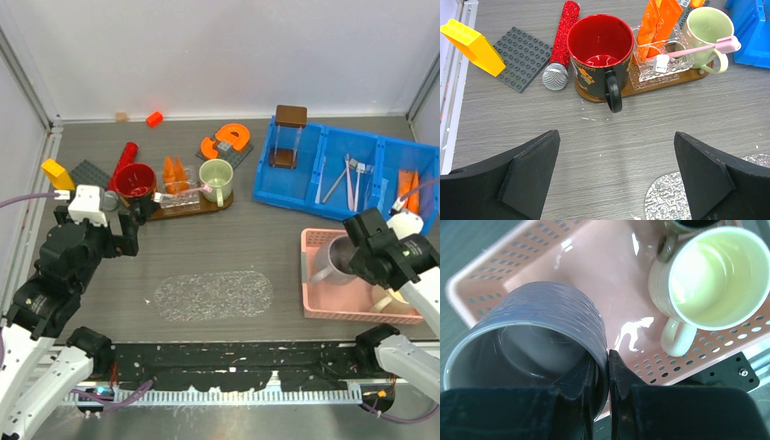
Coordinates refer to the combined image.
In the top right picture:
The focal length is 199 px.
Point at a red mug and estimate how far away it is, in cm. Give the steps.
Position in the image: (602, 46)
Edge pixels: (589, 101), (605, 14)
Span in the image = √((605 − 589)² + (101 − 14)²) = 88 px
True span ≈ 15.6 cm
Distance = focal length × true span ÷ span in the image = 199 × 15.6 ÷ 88 = 35.3 cm
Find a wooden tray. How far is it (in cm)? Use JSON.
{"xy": [645, 88], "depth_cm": 40.2}
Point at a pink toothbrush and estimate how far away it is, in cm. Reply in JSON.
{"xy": [727, 45], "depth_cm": 27.2}
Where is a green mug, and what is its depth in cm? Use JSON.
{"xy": [705, 27], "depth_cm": 40.3}
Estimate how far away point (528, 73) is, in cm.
41.8
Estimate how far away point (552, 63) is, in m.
0.396
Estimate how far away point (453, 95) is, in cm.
41.8
